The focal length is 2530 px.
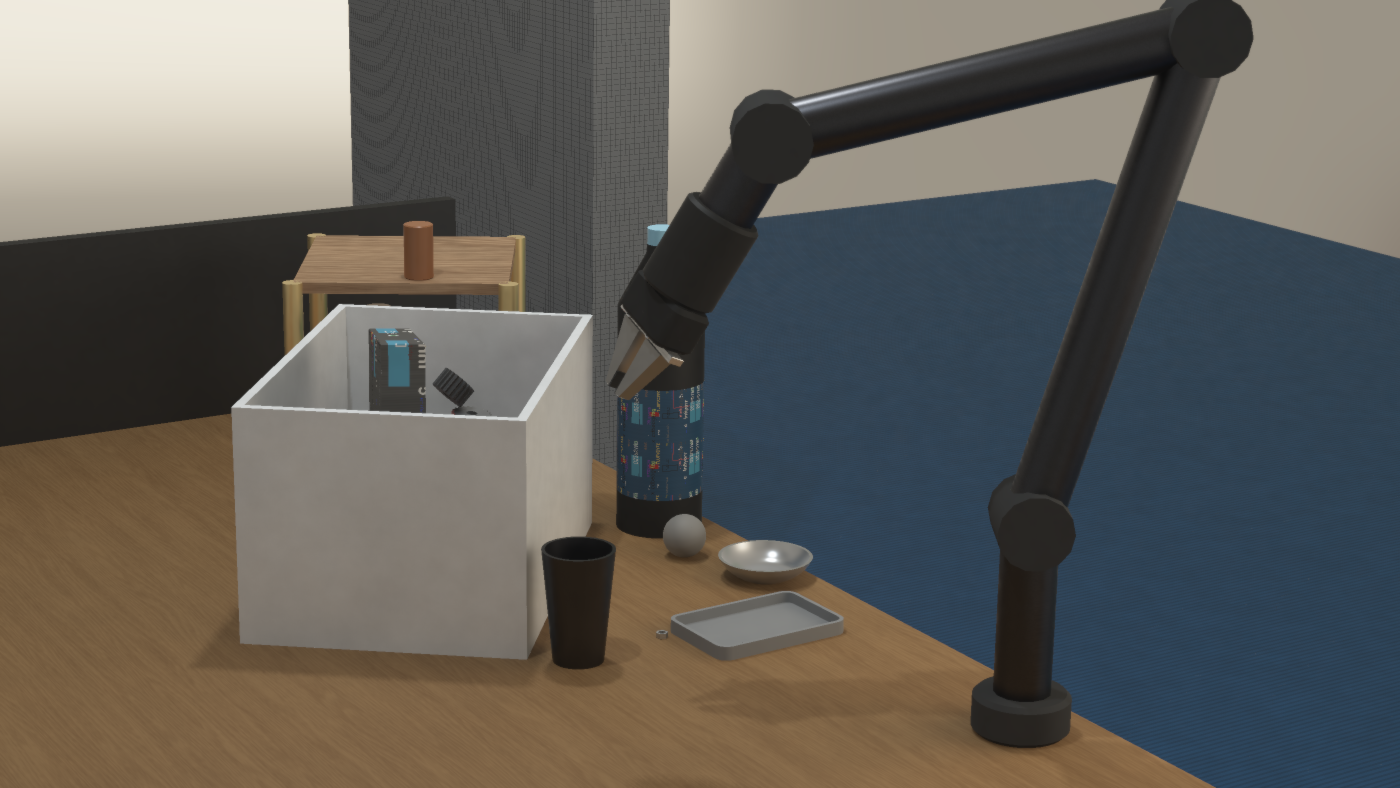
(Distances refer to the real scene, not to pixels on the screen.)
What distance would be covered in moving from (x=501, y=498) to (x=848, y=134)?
1.589ft

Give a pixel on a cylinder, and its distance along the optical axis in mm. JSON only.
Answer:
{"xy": [418, 250], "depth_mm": 2607}

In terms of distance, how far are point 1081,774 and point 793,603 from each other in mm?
428

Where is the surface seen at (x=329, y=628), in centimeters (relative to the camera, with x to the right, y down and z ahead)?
(-32.9, 20.8, 225.2)

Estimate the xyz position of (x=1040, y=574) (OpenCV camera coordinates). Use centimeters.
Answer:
(27.5, 14.6, 204.4)

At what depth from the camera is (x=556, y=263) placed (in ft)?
12.62

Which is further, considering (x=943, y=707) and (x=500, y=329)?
(x=500, y=329)

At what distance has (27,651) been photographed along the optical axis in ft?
7.35

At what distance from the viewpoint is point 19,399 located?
2820 millimetres

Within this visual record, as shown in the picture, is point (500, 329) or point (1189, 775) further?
point (500, 329)

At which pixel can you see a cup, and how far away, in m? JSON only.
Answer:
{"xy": [578, 598], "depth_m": 2.193}

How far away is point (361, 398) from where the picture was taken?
8.478 feet

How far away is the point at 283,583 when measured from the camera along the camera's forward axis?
2245 mm

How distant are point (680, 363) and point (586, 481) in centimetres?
59.0

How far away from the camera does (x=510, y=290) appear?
2601 mm

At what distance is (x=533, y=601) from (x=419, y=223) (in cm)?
52.7

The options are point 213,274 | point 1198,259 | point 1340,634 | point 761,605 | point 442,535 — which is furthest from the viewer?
point 1198,259

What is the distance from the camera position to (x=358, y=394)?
258.3 centimetres

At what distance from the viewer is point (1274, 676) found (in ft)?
14.27
